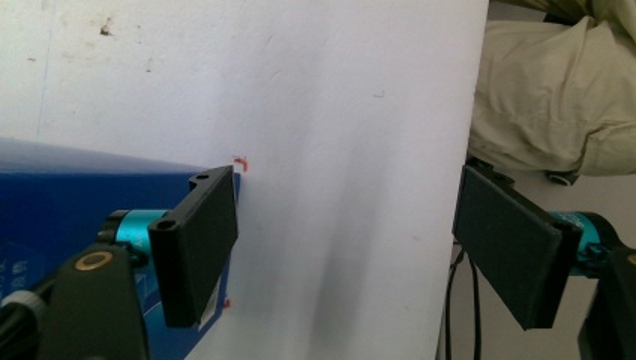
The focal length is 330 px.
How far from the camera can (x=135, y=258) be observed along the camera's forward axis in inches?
2.94

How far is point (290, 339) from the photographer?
21.9 cm

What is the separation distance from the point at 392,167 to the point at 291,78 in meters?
0.089

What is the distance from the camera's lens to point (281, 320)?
0.719ft

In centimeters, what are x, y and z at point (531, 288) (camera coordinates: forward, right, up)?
(7.6, 5.1, -2.6)

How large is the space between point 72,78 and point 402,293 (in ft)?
0.897

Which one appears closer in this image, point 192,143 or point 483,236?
point 483,236

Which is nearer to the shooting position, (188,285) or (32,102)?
(188,285)

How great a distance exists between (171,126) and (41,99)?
10.0 cm

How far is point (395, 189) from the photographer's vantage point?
0.700 feet

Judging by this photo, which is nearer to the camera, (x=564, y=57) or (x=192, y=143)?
(x=192, y=143)

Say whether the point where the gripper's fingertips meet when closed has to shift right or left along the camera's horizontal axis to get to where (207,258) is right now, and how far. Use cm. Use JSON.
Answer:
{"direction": "left", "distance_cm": 3.8}

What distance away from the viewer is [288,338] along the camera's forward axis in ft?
0.718

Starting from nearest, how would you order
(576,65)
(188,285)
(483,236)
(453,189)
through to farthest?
(188,285)
(483,236)
(453,189)
(576,65)

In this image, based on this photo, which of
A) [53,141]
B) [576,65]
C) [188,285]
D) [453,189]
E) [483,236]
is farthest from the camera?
[576,65]

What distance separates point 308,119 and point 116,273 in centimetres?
17.1

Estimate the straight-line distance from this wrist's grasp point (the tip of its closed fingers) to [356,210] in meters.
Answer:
0.104

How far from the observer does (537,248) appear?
0.244ft

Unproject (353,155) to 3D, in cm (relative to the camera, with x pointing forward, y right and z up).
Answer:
(21.5, 2.3, 1.7)

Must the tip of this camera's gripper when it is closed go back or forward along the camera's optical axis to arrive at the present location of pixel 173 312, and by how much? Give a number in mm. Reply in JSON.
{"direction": "back", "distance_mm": 38}

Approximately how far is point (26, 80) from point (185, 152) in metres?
0.130

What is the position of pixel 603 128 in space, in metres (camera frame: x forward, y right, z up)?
(0.308, 0.273, 0.050)

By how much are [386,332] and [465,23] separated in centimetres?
20.9

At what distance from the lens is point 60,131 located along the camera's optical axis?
0.231m

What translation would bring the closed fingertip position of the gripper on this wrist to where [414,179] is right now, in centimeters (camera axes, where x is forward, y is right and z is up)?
(9.9, 5.3, 0.8)

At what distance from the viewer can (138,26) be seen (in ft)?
0.742

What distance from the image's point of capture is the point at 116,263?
0.207 feet
